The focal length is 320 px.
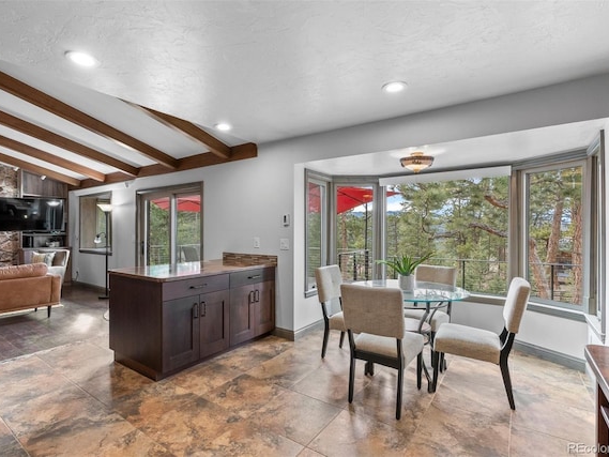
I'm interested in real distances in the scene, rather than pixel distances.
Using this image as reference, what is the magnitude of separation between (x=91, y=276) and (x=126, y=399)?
18.3 ft

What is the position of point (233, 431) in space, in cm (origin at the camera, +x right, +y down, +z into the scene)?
(-45, 130, 204)

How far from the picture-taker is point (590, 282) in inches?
123

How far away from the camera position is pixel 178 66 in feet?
6.80

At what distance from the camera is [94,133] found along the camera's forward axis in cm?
403

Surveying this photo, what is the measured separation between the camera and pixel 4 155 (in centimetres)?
605

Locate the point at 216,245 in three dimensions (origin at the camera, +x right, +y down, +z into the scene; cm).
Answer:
(-124, 24, 449)

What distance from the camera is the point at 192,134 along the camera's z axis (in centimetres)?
364

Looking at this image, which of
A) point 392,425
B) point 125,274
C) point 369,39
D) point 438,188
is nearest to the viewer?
point 369,39

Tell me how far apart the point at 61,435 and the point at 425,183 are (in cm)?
443

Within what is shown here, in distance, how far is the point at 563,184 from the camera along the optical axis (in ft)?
11.3

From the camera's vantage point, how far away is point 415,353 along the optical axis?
2.43 m

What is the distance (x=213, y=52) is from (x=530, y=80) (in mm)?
2175

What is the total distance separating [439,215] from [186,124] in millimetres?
3450

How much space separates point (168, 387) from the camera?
2592mm

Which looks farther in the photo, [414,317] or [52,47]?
[414,317]

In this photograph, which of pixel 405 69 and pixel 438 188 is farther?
pixel 438 188

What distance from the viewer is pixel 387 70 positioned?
2.15 m

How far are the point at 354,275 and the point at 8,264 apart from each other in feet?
24.1

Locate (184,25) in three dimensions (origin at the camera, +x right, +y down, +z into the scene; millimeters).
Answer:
(-625, -1057, 1651)

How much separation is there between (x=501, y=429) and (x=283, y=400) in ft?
4.81

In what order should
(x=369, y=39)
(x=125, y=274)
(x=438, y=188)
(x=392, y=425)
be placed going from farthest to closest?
1. (x=438, y=188)
2. (x=125, y=274)
3. (x=392, y=425)
4. (x=369, y=39)

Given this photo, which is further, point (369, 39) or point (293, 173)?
point (293, 173)
